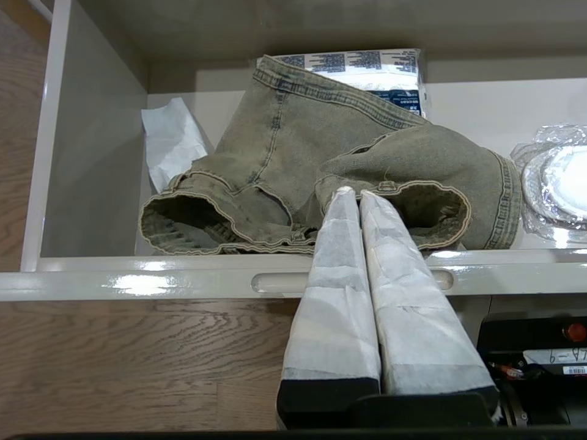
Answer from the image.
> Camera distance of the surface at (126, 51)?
about 469 mm
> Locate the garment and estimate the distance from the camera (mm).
(296, 147), 452 mm
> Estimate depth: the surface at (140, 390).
about 855 mm
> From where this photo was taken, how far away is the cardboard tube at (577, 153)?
cardboard tube not visible
